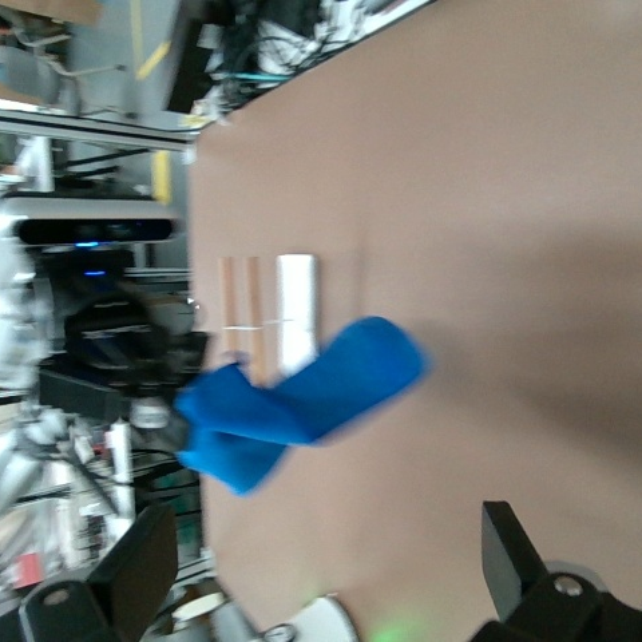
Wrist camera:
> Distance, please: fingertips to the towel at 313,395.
Right now, the towel at 313,395 is 28.0 cm from the gripper tips.
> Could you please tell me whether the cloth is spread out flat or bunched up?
The cloth is bunched up and folded over itself.
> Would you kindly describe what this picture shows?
A crumpled blue cloth is in front of a plain tan surface, near two thin wooden strips and a pale rectangular object, with robot equipment and cables at the left and dark gripper fingers at the bottom.
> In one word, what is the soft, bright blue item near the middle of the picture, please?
Cloth
